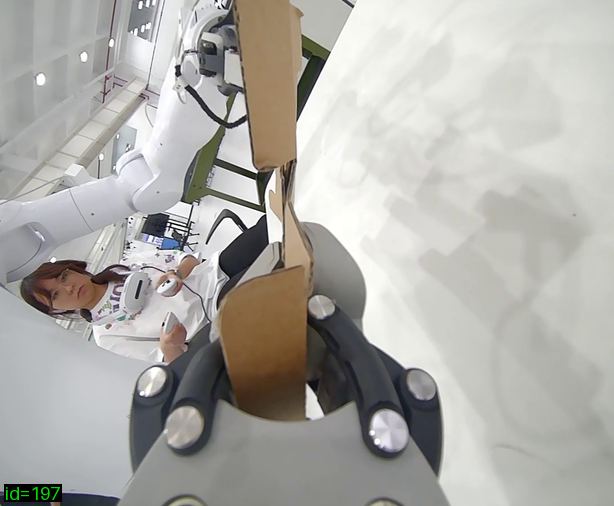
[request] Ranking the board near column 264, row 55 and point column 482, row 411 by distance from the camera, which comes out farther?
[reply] Given the board near column 264, row 55 and point column 482, row 411, the farther one from the lens is point column 482, row 411.
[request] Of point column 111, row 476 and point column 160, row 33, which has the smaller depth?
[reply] Looking at point column 111, row 476 and point column 160, row 33, what sits nearer the lens is point column 111, row 476.
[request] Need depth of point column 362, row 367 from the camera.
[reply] Point column 362, row 367 appears at a camera distance of 7.2cm.
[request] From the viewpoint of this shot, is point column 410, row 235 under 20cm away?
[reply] No.
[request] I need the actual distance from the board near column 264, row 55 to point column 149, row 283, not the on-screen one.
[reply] The actual distance between the board near column 264, row 55 and point column 149, row 283 is close to 105.9cm.
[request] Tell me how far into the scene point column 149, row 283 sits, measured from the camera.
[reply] The image puts point column 149, row 283 at a depth of 96.2cm.
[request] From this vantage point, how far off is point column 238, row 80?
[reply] Judging by eye, point column 238, row 80 is 23.4cm from the camera.
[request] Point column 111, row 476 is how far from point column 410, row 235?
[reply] A straight line from point column 410, row 235 to point column 111, row 476 would be 54.1cm long.
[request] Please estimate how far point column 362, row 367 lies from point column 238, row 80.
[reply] From point column 362, row 367 to point column 238, row 80 it is 26.1cm.
